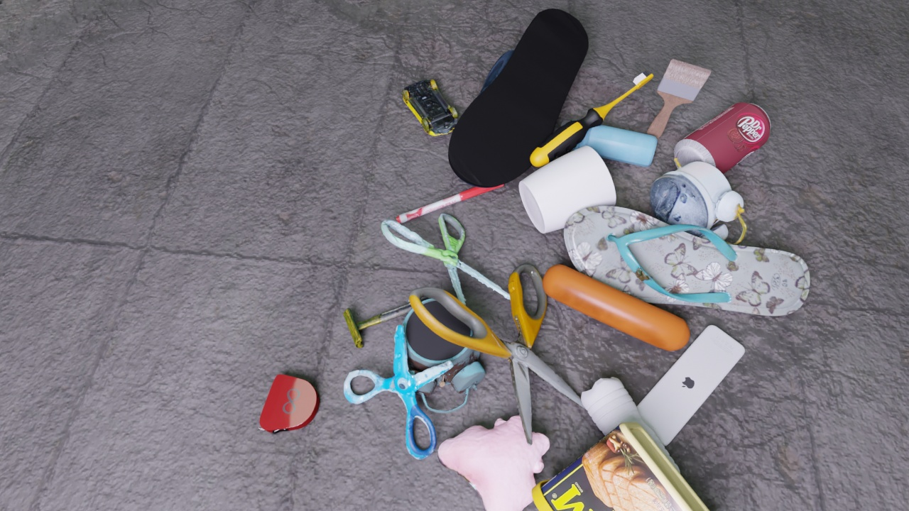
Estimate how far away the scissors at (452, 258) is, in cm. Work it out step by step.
Edges: (381, 222), (510, 298)
True size parallel to the image plane ~ 16.6 cm
Apparent size = sqrt((510 - 381)**2 + (298 - 222)**2) = 150 px
Focal length ~ 650 px
Depth = focal length * true size / apparent size = 650 * 16.6 / 150 = 71.9 cm
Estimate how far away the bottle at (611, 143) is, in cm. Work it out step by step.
Edges: (583, 137), (655, 152)
True size parallel to the image plane ~ 9.3 cm
Apparent size = sqrt((655 - 583)**2 + (152 - 137)**2) = 74 px
Depth = focal length * true size / apparent size = 650 * 9.3 / 74 = 81.7 cm
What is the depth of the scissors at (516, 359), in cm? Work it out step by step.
Edges: (409, 296), (532, 435)
True size parallel to the image plane ~ 18.8 cm
Apparent size = sqrt((532 - 409)**2 + (435 - 296)**2) = 186 px
Depth = focal length * true size / apparent size = 650 * 18.8 / 186 = 65.7 cm
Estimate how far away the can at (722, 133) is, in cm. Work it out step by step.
Edges: (680, 165), (763, 110)
True size parallel to the image plane ~ 12.3 cm
Apparent size = sqrt((763 - 680)**2 + (165 - 110)**2) = 100 px
Depth = focal length * true size / apparent size = 650 * 12.3 / 100 = 80.0 cm
